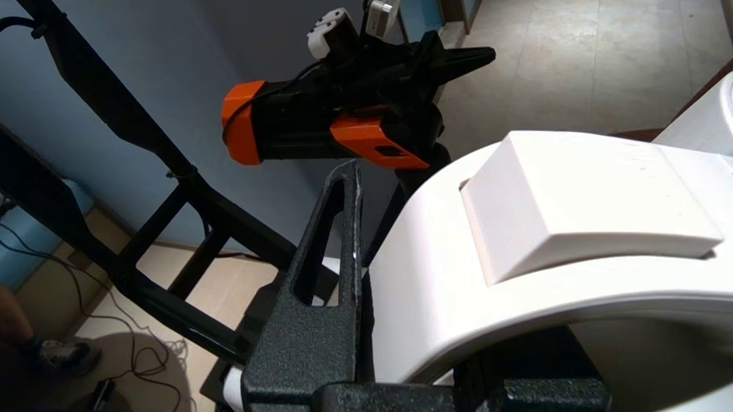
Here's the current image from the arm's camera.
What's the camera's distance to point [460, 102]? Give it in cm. ~190.7 cm
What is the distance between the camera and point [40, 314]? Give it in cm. ~163.2 cm
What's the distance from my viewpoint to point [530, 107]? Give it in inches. ~67.1 in
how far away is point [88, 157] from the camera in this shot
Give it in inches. ~57.9 in
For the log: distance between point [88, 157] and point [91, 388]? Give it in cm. ~80.7 cm
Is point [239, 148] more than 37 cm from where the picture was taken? Yes
